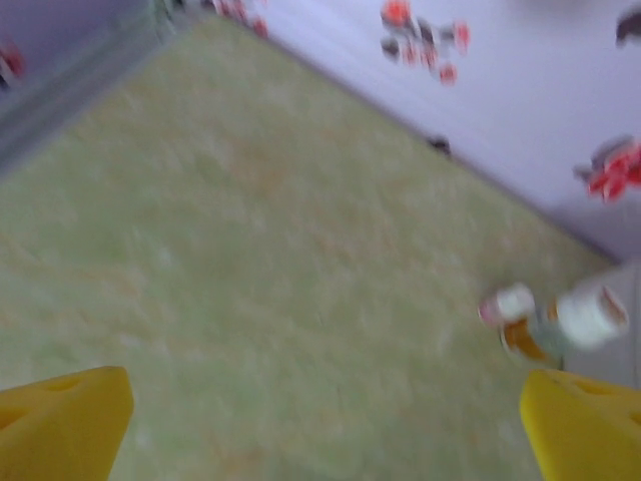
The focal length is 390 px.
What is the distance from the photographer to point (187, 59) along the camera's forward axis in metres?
0.430

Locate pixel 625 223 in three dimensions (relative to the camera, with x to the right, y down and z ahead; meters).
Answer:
(0.420, -0.022, 0.536)

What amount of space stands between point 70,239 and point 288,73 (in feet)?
1.036

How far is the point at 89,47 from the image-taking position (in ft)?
1.384

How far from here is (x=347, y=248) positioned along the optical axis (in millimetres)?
393

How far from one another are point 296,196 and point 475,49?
0.866 feet

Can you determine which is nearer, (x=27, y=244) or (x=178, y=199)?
(x=27, y=244)

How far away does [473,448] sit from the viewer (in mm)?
344

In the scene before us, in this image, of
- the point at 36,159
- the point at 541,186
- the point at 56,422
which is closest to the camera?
the point at 56,422

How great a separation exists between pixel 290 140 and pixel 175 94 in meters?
0.126

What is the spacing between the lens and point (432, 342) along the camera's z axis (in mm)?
379

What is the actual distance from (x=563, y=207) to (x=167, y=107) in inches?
20.74

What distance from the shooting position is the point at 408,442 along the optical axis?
32.4cm

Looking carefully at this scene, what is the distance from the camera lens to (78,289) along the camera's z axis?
0.928 feet

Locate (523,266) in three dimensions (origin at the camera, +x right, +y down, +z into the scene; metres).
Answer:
(0.251, 0.032, 0.484)

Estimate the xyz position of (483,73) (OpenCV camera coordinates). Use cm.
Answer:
(19.0, -19.4, 45.5)

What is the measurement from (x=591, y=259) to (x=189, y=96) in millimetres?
563

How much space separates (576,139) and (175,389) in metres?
0.512

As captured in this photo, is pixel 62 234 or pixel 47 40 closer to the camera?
pixel 62 234

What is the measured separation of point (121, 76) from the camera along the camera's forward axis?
39.7 cm

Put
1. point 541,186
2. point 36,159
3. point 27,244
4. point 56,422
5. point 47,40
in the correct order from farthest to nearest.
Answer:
point 541,186
point 47,40
point 36,159
point 27,244
point 56,422

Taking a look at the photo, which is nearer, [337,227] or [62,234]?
[62,234]

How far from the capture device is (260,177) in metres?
0.392
